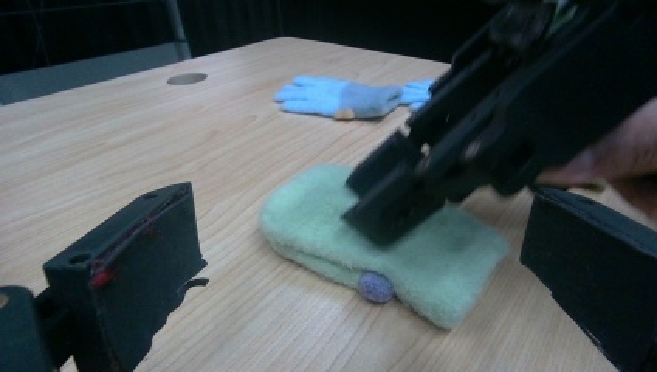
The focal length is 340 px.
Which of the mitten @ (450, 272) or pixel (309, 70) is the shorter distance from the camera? mitten @ (450, 272)
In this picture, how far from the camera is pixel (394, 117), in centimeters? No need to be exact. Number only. 31
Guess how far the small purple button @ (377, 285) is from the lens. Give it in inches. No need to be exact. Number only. 6
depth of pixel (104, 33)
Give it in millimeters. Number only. 1338
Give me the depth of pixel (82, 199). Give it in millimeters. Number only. 222
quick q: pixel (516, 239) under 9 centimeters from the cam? No.
